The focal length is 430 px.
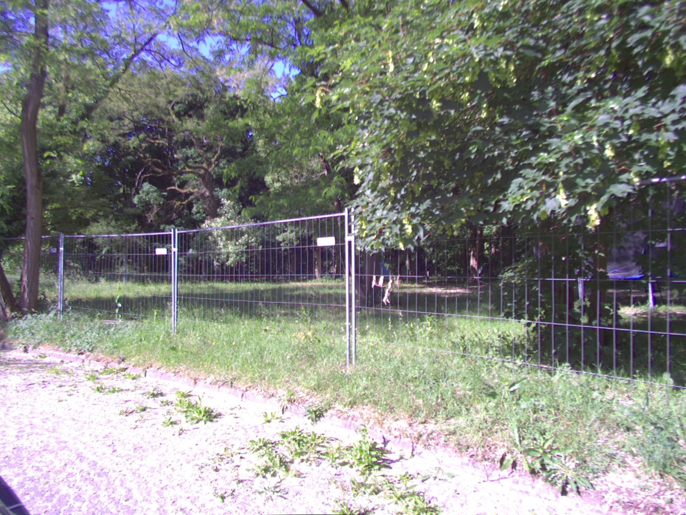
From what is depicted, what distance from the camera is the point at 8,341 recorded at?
25.2 feet

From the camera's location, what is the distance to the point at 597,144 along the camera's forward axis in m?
2.96

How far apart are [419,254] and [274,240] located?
34.9 feet

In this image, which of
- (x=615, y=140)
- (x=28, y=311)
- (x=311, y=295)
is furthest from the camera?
(x=311, y=295)

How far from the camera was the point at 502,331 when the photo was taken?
7426 mm

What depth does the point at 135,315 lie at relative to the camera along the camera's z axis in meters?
9.72

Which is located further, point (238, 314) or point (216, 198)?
point (216, 198)

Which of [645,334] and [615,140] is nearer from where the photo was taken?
[615,140]

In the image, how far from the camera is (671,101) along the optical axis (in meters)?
2.90

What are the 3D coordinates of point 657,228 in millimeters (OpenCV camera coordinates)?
(3150, -281, 4484)

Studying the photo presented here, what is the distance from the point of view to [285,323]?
8.90 meters

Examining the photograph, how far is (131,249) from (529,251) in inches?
1246

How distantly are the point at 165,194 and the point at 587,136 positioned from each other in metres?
38.4

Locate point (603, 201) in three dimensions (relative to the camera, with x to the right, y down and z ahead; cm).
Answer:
(162, -34, 276)

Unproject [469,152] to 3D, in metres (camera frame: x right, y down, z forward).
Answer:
(1.00, -0.81, 3.46)

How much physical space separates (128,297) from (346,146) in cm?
1568

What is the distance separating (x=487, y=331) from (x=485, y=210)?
4.75m

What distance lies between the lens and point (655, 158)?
308 centimetres

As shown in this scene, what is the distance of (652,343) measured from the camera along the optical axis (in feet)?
18.4

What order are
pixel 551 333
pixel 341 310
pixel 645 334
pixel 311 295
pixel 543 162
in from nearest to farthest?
pixel 543 162
pixel 551 333
pixel 645 334
pixel 341 310
pixel 311 295

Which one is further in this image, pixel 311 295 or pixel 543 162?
pixel 311 295

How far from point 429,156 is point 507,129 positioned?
28.6 inches

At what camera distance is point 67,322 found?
8.12m
